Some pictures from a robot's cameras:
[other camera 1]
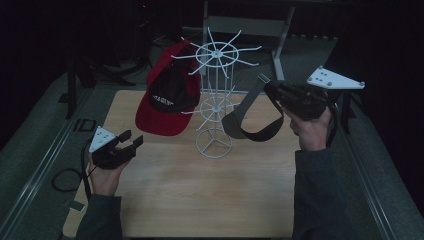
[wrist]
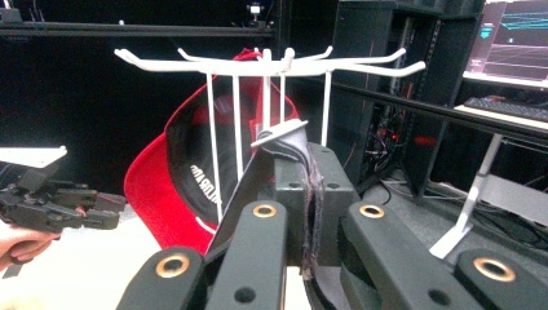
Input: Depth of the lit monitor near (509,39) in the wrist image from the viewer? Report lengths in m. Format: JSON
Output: {"result_m": 1.21}
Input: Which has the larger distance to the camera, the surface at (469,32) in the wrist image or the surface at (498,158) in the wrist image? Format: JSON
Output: {"result": "surface at (498,158) in the wrist image"}
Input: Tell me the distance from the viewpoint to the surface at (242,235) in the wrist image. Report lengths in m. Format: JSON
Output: {"result_m": 0.06}
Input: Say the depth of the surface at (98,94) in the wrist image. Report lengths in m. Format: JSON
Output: {"result_m": 1.17}
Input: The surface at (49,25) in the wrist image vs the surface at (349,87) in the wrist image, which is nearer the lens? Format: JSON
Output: {"result": "surface at (49,25) in the wrist image"}
